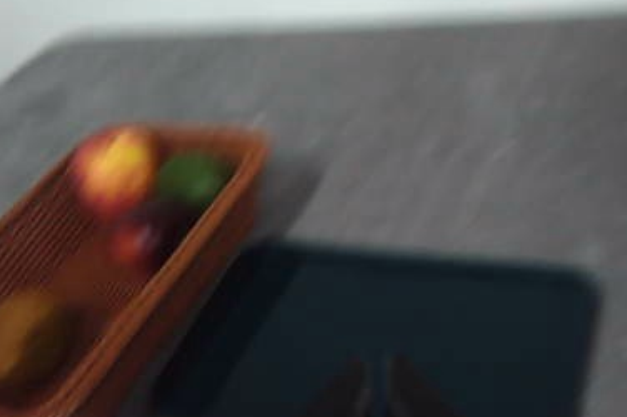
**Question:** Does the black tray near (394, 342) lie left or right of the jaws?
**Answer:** Right

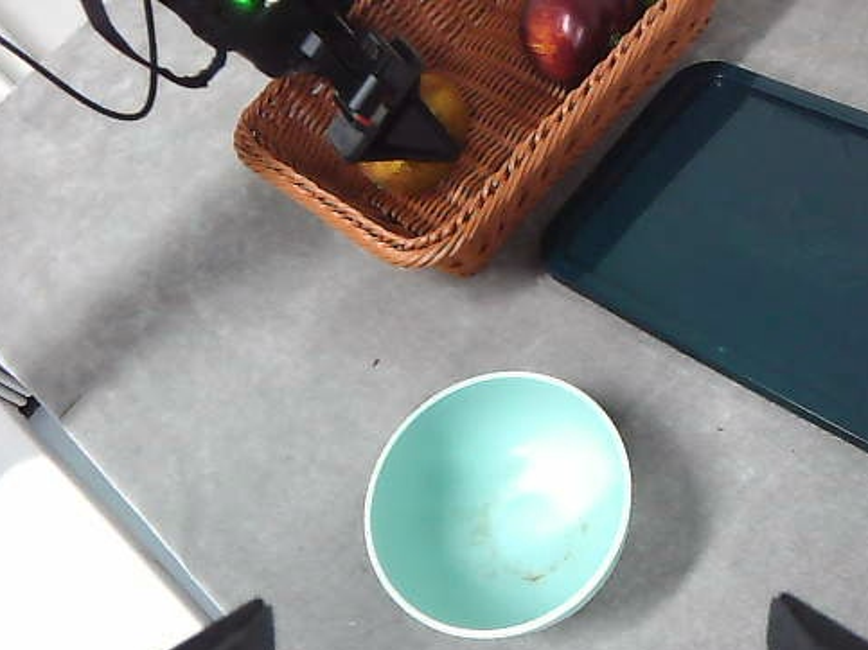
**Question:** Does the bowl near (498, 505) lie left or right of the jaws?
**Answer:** Left

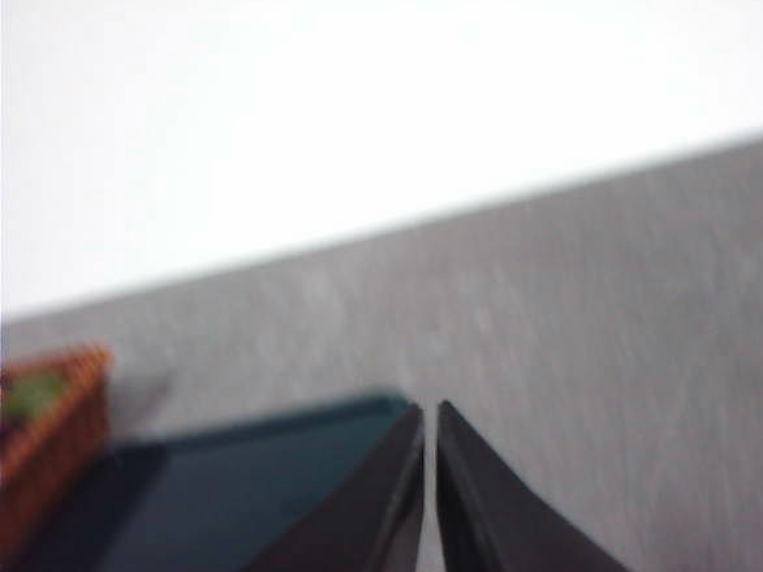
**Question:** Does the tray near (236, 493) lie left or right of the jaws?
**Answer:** Left

